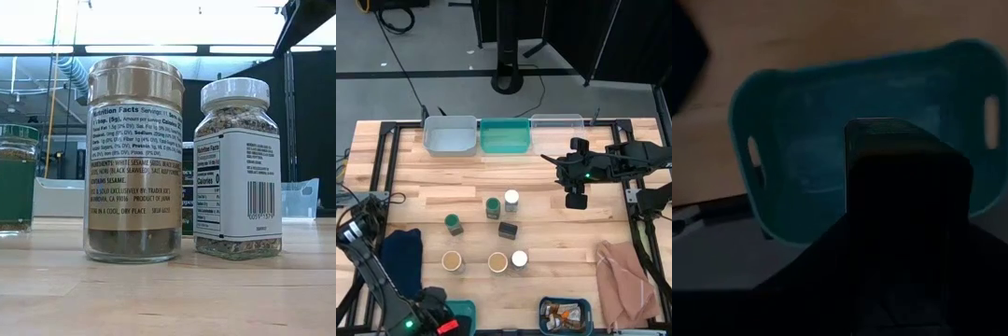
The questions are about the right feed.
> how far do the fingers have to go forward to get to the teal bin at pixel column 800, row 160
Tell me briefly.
112 mm ahead.
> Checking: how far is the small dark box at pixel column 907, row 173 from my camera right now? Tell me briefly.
Somewhere near 72 mm.
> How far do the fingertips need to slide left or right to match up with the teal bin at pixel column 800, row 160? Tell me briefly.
Just about 59 mm left.
